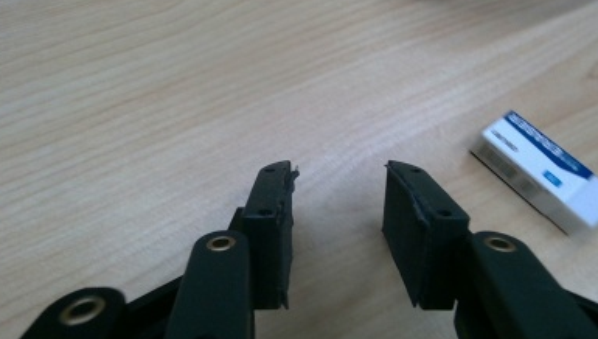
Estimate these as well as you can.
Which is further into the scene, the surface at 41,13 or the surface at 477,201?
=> The surface at 41,13
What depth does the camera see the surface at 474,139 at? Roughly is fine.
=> 0.13 m
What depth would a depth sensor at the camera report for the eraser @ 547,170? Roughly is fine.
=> 0.11 m
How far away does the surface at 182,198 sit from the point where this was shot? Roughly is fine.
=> 0.12 m
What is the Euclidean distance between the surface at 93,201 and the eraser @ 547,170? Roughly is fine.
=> 0.15 m
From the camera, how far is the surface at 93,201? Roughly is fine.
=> 0.12 m
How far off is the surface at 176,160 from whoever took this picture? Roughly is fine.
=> 0.13 m
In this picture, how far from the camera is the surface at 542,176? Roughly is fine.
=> 0.11 m
